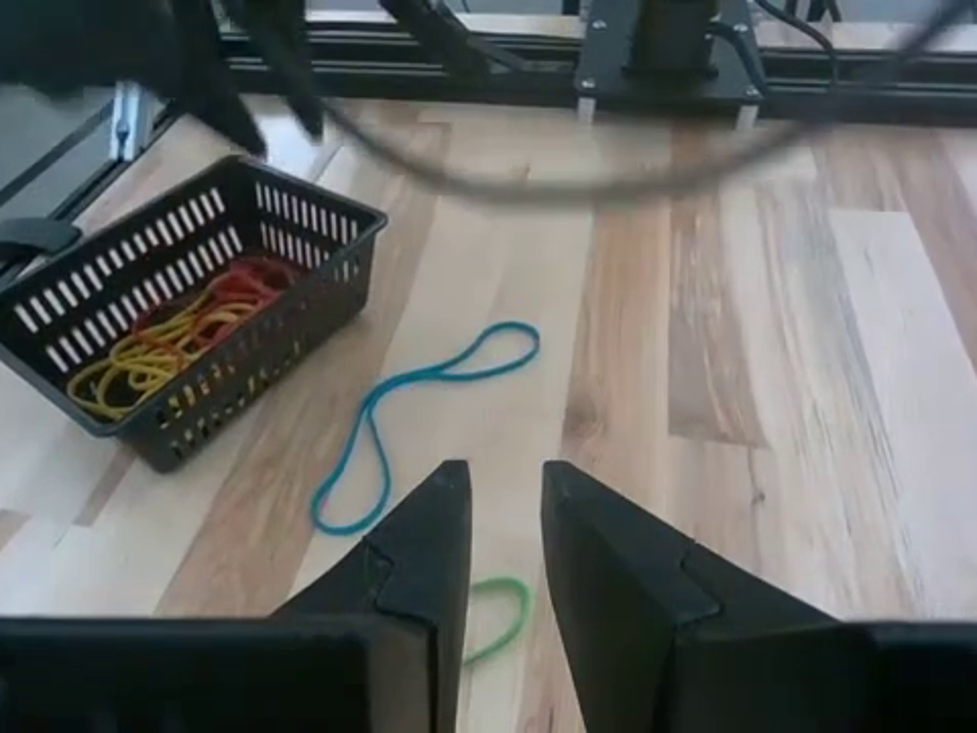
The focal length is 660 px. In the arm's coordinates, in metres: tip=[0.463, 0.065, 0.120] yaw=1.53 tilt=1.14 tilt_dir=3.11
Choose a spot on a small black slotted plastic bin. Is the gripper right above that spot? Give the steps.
Small black slotted plastic bin: at (245, 210)
Where the gripper would land: (491, 730)
Gap right in the image ≈ -0.122 m
Gap up in the image ≈ 0.247 m
Image right, in the arm's axes = (cos(yaw), sin(yaw)) = (cos(1.53), sin(1.53)) = (0.041, 0.999)
Image up, in the arm's axes = (-sin(yaw), cos(yaw)) = (-0.999, 0.041)
Move = gap right · image right + gap up · image up = -0.122 · (0.041, 0.999) + 0.247 · (-0.999, 0.041) = (-0.252, -0.112) m
New position = tip + move = (0.463, 0.065) + (-0.252, -0.112) = (0.211, -0.047) m
Distance to move = √((-0.252)² + (-0.112)²) = 0.276 m
Lined up (within 0.02 m)? 0.276 ≥ 0.02, so no
